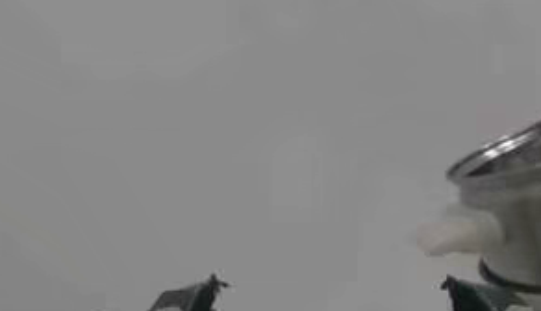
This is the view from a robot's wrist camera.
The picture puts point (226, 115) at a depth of 0.676 m.
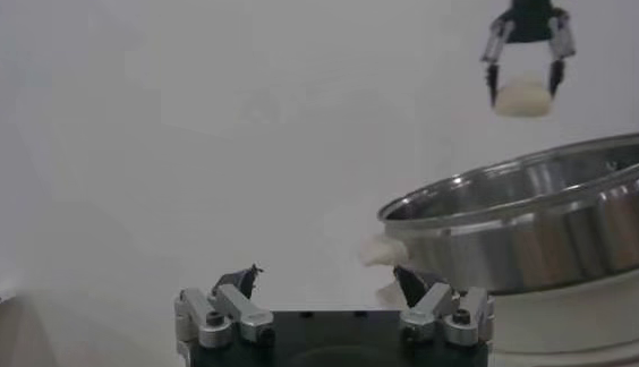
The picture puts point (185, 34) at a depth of 0.632 m.
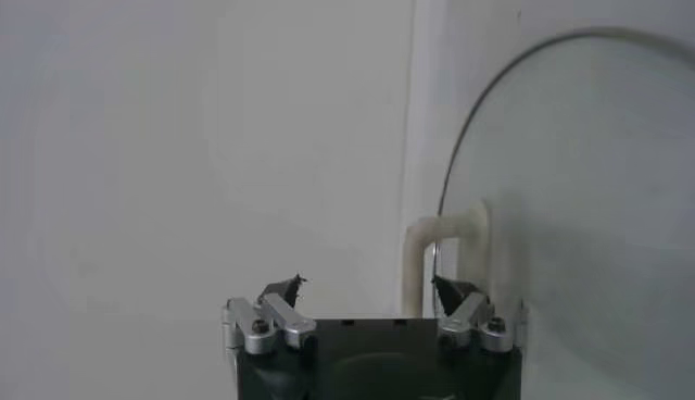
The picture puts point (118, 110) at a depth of 0.449 m.
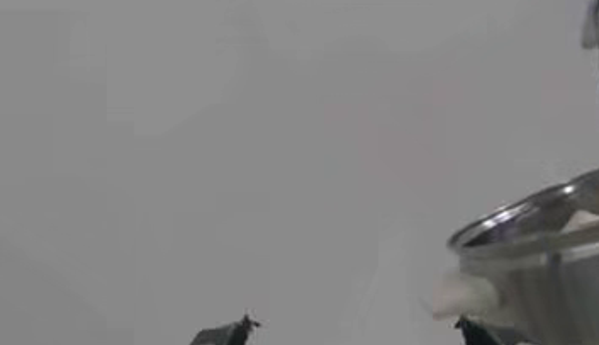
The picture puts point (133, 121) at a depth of 0.669 m.
